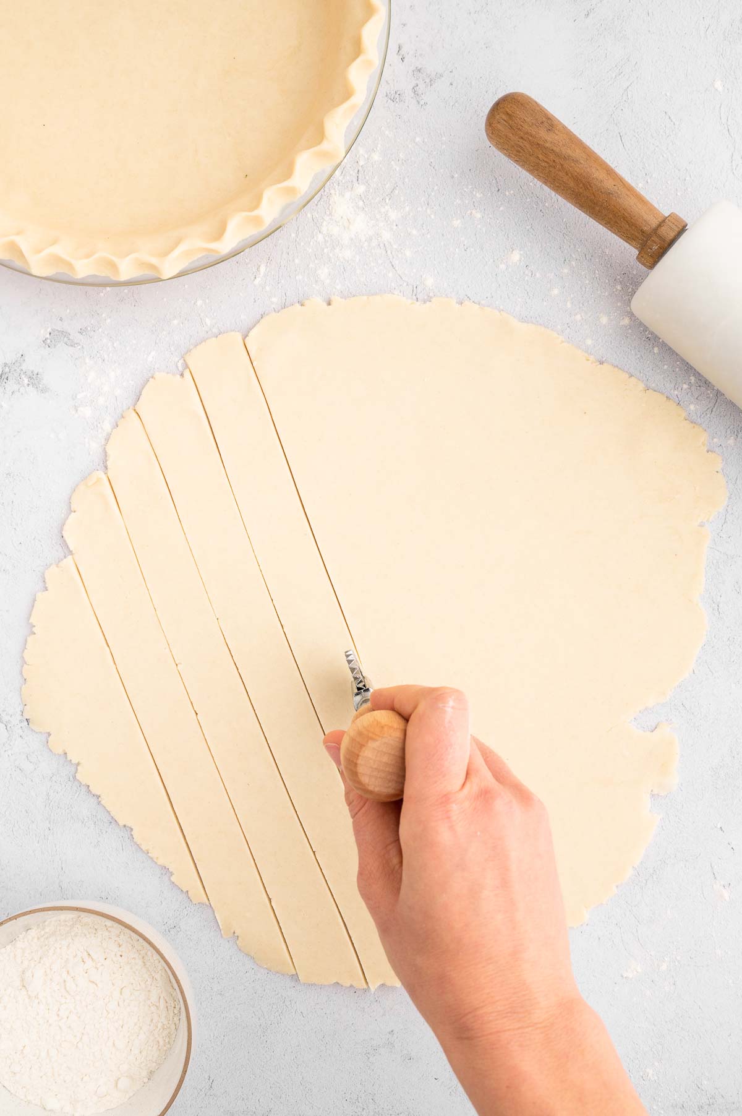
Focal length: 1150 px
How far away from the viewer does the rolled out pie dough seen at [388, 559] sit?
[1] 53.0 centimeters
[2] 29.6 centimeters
1
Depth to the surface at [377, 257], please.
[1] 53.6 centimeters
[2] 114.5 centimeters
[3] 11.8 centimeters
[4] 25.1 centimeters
1
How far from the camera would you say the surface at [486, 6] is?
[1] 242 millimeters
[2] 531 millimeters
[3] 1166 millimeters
2
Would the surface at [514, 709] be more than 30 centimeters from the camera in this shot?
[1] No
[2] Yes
2
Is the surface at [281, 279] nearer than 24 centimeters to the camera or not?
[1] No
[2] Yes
1
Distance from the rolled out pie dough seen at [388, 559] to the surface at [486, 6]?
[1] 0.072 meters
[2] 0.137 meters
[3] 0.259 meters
3
